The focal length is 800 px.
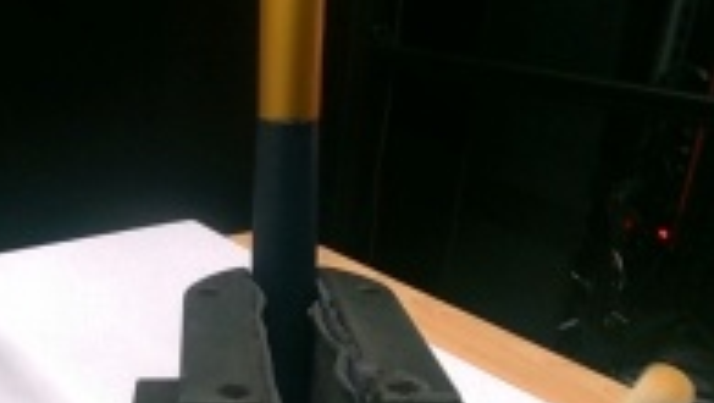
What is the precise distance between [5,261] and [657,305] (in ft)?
6.081

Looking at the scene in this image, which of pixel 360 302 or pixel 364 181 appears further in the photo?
pixel 364 181

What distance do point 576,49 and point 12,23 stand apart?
1059 millimetres

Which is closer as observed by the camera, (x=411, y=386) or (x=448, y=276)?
(x=411, y=386)

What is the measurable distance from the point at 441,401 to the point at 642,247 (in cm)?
208.8

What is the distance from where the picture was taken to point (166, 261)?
0.613 meters

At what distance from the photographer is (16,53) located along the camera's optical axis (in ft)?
3.810

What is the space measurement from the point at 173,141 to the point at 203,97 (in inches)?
3.78

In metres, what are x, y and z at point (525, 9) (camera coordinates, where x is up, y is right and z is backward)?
(0.370, 0.316, -1.683)

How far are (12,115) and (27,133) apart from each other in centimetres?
3.9

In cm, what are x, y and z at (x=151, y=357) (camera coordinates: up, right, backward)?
(-9.4, -12.4, -46.5)

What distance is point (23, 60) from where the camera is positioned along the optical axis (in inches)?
46.11

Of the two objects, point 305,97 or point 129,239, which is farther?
point 129,239

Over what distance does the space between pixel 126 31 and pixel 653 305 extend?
4.829ft

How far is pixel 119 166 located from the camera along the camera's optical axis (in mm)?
1345

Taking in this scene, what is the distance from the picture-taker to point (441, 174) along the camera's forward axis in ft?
5.754

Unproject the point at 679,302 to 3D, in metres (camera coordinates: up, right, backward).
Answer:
(-0.255, 0.778, -2.114)

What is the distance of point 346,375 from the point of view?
3.11 inches

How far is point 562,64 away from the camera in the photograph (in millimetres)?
1680

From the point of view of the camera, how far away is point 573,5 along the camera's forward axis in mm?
1654

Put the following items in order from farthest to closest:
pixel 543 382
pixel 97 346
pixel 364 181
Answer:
pixel 364 181 → pixel 543 382 → pixel 97 346

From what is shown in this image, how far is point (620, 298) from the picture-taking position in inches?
76.93

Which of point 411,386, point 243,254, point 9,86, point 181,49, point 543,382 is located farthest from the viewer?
point 181,49
